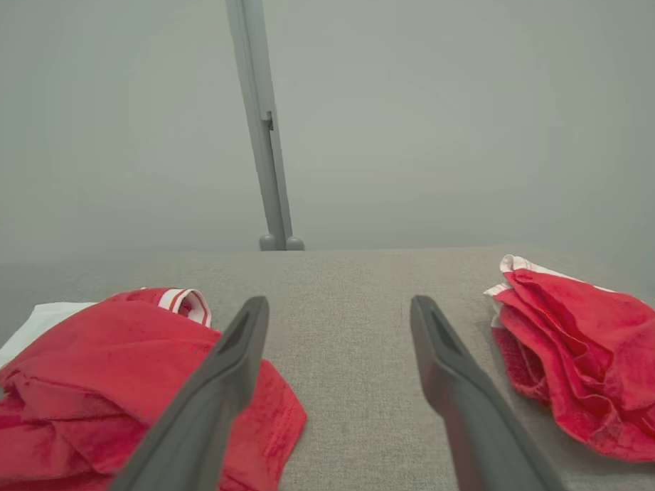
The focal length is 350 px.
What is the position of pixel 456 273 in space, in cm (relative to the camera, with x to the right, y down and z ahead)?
(15.0, 3.3, 40.8)

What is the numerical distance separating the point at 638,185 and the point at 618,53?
0.254 metres

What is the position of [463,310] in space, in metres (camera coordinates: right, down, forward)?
(0.132, 0.064, 0.340)

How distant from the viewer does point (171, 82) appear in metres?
0.682

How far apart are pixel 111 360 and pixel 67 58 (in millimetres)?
723

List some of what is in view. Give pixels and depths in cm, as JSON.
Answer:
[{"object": "garment", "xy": [112, 374], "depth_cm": 19.7}]

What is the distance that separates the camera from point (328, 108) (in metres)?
0.670

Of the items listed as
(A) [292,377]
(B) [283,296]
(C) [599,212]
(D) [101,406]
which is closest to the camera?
(D) [101,406]

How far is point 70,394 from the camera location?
185 mm

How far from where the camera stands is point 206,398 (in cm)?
6.8

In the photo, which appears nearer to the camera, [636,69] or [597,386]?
[597,386]

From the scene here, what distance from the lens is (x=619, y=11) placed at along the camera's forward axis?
55.6 centimetres

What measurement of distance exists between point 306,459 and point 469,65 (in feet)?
2.130

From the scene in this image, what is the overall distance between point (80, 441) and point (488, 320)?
32.4cm

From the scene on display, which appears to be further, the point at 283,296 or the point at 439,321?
the point at 283,296

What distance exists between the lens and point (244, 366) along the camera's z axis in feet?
0.258

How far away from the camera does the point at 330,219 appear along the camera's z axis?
30.71 inches

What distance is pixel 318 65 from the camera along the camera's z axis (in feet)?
2.097
